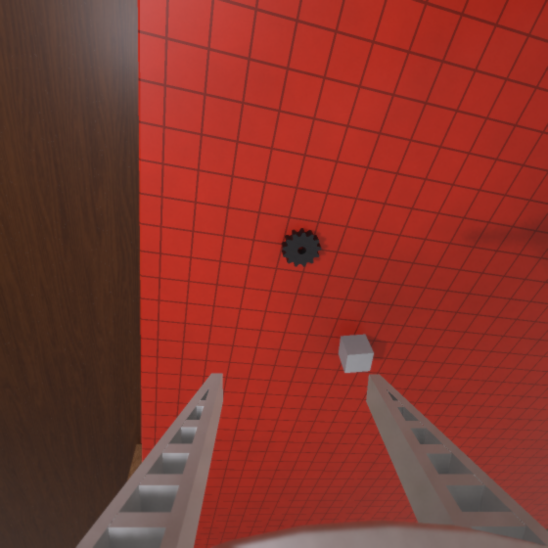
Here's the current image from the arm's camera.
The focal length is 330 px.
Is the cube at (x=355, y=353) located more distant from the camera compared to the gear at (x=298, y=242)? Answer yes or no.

Yes

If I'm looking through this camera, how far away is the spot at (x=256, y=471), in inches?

~26.1 in

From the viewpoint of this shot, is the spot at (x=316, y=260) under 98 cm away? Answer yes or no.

Yes

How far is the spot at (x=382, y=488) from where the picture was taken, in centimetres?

~75.8 cm

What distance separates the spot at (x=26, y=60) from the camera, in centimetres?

~97.6 cm

